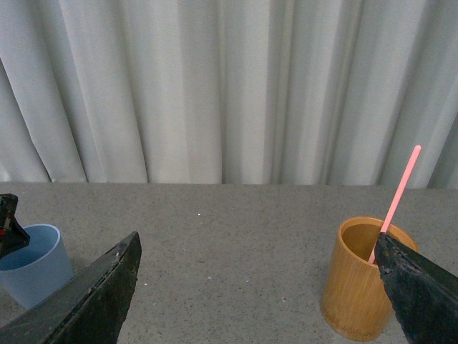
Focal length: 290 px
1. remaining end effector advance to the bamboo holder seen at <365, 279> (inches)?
4.9in
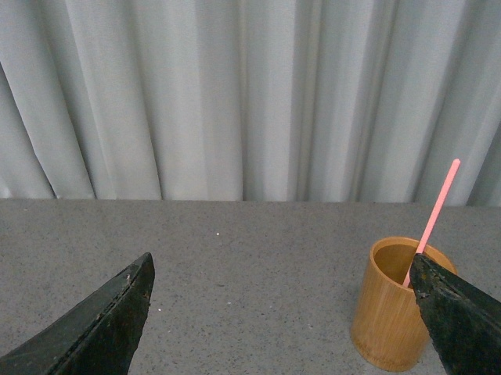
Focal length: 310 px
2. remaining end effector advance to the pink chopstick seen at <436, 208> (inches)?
7.7in
